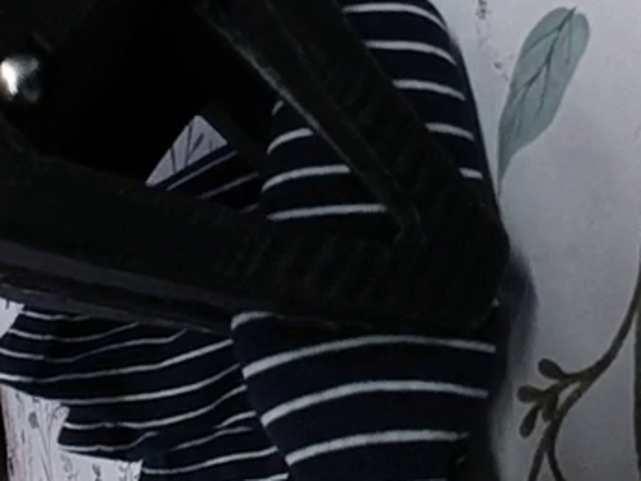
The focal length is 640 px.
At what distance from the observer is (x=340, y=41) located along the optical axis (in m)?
0.079

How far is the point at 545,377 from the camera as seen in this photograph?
9.5 cm

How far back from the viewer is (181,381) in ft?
0.525

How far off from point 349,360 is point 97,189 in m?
0.039

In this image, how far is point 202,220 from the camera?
0.069 metres

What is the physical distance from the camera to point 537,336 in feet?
0.316

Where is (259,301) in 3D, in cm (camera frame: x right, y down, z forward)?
(-0.7, 0.7, 7.3)

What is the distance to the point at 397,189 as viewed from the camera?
81 millimetres

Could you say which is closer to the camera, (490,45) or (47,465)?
(490,45)

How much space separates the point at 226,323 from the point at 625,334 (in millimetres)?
61

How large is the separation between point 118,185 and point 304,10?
0.033 meters

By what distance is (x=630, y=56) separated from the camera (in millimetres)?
83

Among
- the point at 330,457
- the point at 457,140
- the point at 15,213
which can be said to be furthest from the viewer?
the point at 457,140

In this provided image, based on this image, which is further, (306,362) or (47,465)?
(47,465)

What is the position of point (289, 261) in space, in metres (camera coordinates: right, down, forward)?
(-0.004, 0.002, 0.073)

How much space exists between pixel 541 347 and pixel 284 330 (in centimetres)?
4.1

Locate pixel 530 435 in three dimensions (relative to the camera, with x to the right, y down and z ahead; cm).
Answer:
(3.3, 3.2, 9.7)

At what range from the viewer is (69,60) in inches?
2.60

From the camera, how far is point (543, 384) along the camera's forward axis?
0.312 feet

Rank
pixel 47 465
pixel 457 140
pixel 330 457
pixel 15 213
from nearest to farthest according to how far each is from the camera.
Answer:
pixel 15 213 → pixel 330 457 → pixel 457 140 → pixel 47 465

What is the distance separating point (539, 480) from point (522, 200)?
46 mm

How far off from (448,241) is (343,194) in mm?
17
